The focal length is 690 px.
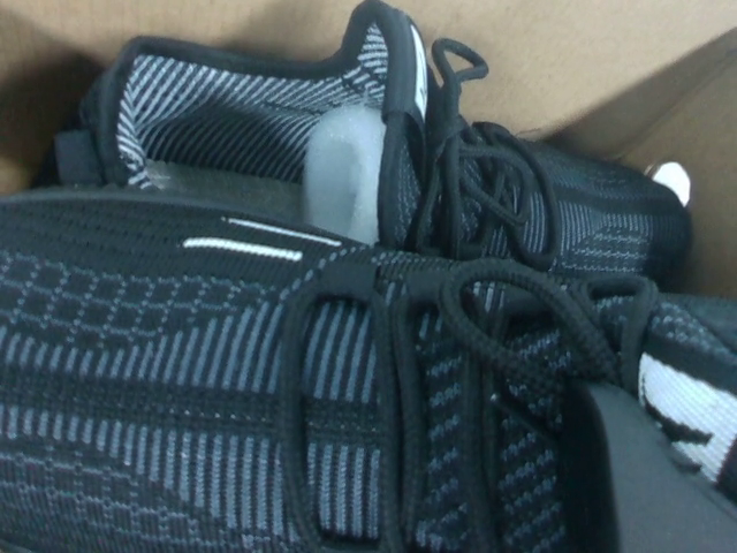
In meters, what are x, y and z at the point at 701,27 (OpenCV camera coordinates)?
(0.129, -0.099, 0.268)

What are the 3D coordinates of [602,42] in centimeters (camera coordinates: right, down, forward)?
(9.1, -9.3, 26.7)

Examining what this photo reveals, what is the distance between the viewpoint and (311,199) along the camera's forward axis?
0.244m

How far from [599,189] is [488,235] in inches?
2.97

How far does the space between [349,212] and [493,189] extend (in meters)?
0.051

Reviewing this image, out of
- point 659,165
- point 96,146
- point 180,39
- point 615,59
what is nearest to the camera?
point 96,146

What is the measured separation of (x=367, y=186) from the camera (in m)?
0.229

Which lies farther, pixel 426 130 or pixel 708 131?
pixel 708 131

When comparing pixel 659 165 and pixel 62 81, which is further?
pixel 659 165

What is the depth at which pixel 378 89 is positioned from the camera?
23.1 centimetres

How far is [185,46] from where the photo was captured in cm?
22.4

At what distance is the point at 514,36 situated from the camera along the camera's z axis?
256mm

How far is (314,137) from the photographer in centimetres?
24.9

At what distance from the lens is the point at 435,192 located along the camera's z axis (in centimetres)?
22.5

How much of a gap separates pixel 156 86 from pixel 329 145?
60mm

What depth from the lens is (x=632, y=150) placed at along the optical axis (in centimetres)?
33.1

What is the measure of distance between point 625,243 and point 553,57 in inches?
3.10

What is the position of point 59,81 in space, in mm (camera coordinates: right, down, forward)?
(-103, -70, 238)

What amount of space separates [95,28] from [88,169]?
0.175 ft

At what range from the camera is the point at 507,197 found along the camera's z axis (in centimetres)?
24.3

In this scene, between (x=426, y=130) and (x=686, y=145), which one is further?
(x=686, y=145)

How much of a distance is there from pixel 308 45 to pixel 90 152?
0.280 ft

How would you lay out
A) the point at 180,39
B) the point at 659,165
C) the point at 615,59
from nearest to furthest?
1. the point at 180,39
2. the point at 615,59
3. the point at 659,165
